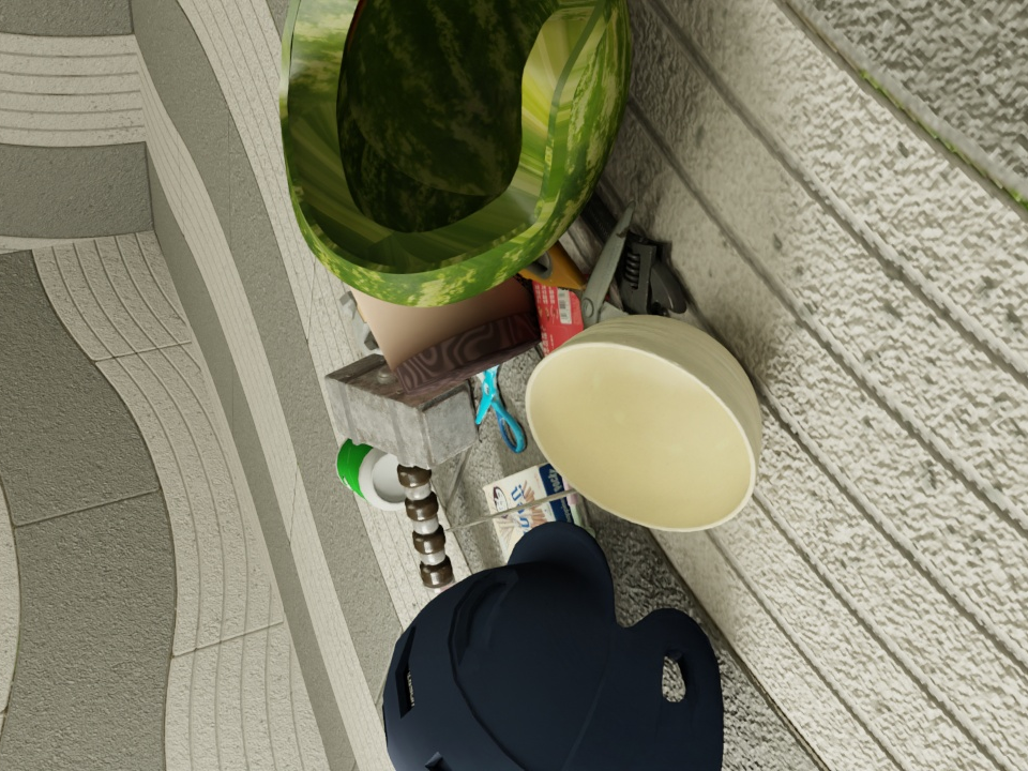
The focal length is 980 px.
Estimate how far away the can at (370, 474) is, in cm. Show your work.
Edges: (336, 462), (404, 491)
Actual size ≈ 9.5 cm
Size in the image = sqrt((404 - 336)^2 + (491 - 462)^2) = 74 px
Depth = focal length * actual size / size in the image = 980 * 9.5 / 74 = 125.8 cm
